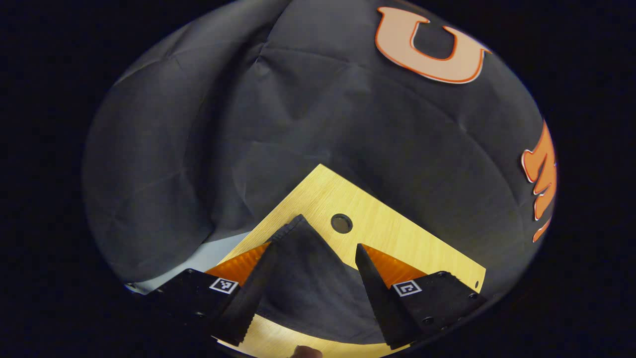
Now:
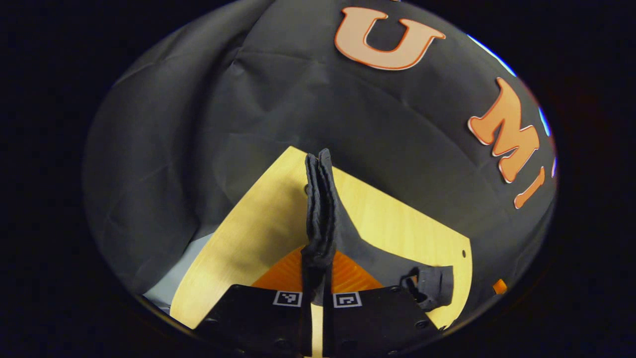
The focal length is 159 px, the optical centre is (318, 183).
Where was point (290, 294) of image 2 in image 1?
on the gripper
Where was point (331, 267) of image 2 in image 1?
on the gripper
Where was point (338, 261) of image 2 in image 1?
on the gripper
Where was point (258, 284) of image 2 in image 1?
on the gripper
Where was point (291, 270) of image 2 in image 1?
on the gripper
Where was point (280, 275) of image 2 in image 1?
on the gripper
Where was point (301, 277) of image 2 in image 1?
on the gripper
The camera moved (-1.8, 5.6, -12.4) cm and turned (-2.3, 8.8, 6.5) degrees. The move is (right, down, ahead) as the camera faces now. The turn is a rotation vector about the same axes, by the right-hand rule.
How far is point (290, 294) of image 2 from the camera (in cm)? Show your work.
Match in image 1: it moves with the camera, so can't triangulate
Depth by eye ~ 6.3 cm
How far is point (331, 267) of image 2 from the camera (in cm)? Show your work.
Match in image 1: it moves with the camera, so can't triangulate
Depth by eye ~ 9.7 cm
